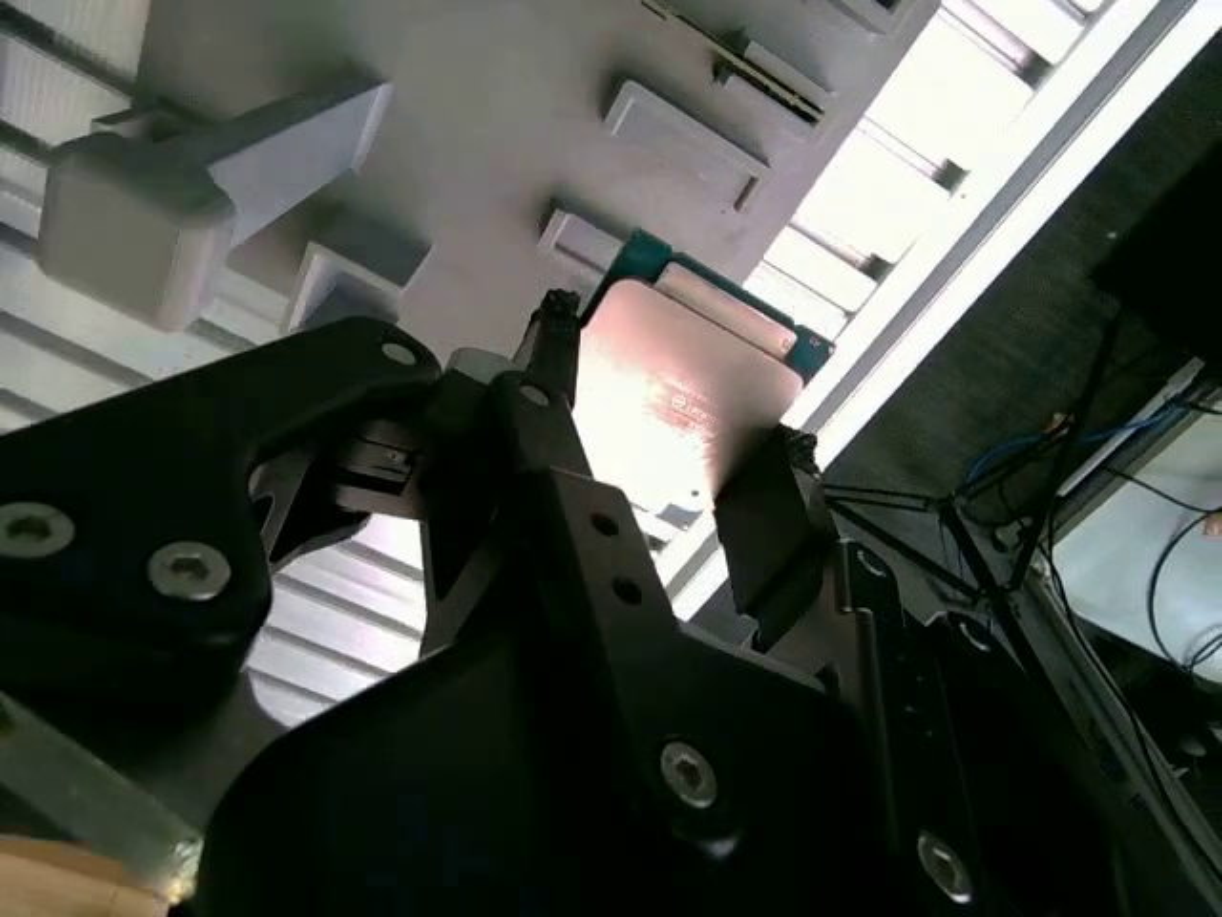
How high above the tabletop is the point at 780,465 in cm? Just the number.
16
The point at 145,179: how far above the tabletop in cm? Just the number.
14
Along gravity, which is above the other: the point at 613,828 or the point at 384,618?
point at 613,828
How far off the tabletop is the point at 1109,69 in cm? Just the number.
0
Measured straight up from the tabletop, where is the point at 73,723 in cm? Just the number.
24
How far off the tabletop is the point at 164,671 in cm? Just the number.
24
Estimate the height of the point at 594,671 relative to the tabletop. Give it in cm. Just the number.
23
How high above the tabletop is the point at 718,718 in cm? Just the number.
23
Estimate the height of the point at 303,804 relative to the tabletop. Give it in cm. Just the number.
25
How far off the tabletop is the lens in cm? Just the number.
28
